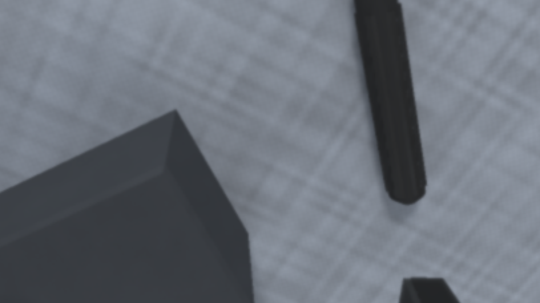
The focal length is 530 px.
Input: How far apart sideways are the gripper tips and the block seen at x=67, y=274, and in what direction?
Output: 1.3 inches left
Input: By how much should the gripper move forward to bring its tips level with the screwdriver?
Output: 2.1 inches
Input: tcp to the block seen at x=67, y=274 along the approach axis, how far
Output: 0.9 inches
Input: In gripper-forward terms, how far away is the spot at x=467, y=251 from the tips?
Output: 2.6 inches
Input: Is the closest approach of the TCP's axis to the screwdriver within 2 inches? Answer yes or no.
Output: no
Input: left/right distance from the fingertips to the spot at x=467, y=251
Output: 3.7 inches right
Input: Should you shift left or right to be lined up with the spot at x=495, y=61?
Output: right
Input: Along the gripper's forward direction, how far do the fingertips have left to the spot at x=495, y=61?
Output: 2.6 inches
